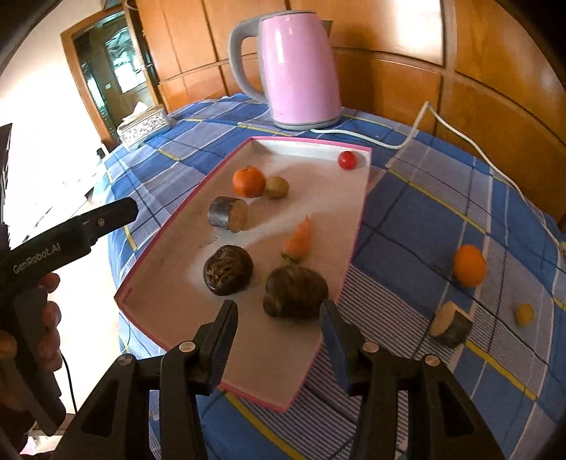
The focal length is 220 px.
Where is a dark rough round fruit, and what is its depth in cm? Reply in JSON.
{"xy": [229, 270], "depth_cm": 17.2}
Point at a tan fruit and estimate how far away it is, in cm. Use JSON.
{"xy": [276, 185], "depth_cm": 23.6}
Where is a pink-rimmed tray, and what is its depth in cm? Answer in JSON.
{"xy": [163, 296], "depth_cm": 19.3}
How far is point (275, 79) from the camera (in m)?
0.302
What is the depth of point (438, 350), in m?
0.129
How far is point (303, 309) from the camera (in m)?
0.146
